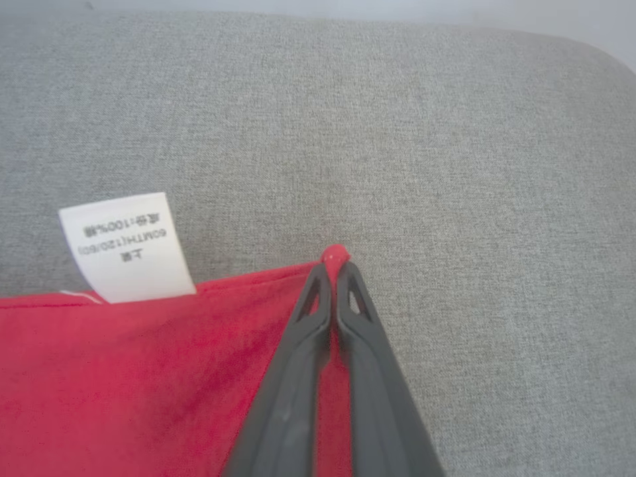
1. Answer this for the image: the spot at 559,113 closer to the camera than the spot at 428,253? Answer yes or no.
no
2. The spot at 383,32 vs the spot at 580,233: how much deeper into the scene is the first?
~2.3 inches
3. How far from the camera would you say the spot at 134,156 is?
~6.7 inches
4. Range to the spot at 80,181?
~6.4 inches
5. What's the depth of the spot at 232,107 in this frame?
~7.3 inches
6. Report the point-to-point distance between the spot at 383,32 and the spot at 80,181.
~8.0 inches
